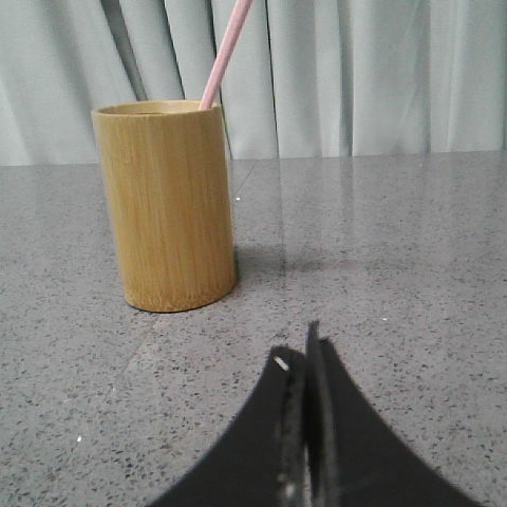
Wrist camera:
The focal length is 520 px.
wrist cam up-down from the gripper axis to the chopstick at <225, 54> - 0.066 meters up.
the chopstick at <225, 54> lateral displacement from the jaws - 0.045 meters left.
approach-axis distance from fingertips to the chopstick at <225, 54> - 0.231 meters.
